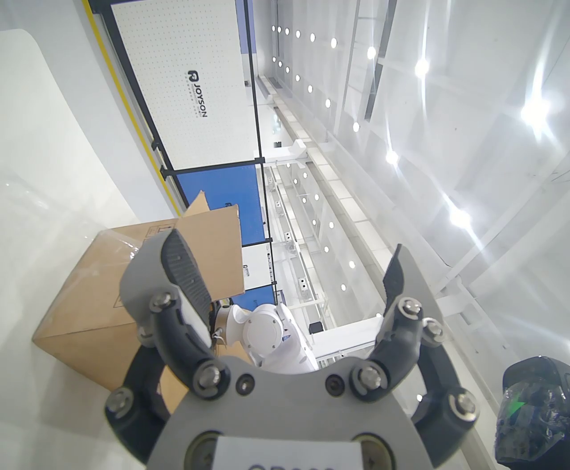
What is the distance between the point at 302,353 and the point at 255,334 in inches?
3.83

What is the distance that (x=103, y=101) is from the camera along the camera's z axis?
1.462 metres

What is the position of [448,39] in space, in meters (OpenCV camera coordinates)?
(2.028, -2.510, 2.461)

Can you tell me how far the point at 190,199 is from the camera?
2755 millimetres

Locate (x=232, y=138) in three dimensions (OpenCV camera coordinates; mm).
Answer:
(-647, -1083, 2354)

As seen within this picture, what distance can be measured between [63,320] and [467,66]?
387.2 centimetres

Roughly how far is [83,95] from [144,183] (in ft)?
2.723

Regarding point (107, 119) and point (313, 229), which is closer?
point (107, 119)

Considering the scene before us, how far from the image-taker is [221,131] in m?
2.273

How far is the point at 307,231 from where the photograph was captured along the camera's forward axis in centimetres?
716.7

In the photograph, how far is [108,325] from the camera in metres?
0.254

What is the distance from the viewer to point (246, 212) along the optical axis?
10.330ft

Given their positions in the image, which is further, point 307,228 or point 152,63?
point 307,228

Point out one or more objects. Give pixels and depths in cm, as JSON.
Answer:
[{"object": "box", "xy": [90, 306], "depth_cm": 27.5}]

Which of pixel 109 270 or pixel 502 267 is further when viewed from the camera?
pixel 502 267

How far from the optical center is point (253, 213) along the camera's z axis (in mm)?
3206

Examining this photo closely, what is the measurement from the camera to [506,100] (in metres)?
2.053

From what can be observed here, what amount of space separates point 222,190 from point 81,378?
2679mm
